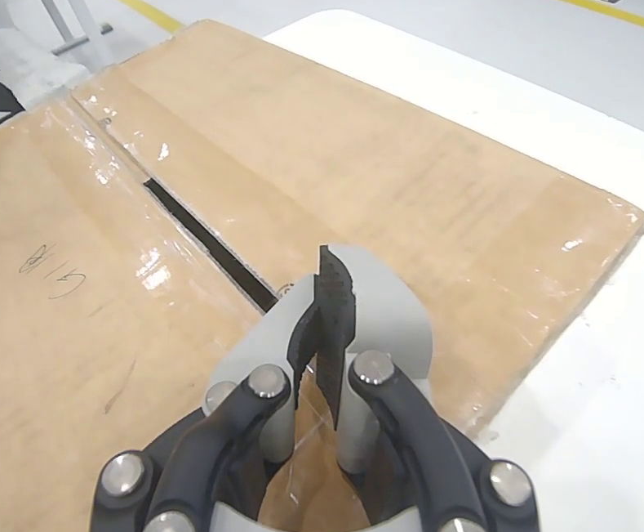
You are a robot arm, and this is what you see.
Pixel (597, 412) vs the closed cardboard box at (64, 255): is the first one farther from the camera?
Yes
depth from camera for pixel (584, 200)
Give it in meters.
0.143 meters
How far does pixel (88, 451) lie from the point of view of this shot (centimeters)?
11.4 centimeters
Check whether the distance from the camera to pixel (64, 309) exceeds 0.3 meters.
No
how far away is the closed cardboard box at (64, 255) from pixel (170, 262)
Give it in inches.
2.0 inches
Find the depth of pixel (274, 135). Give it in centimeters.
19.1 centimeters
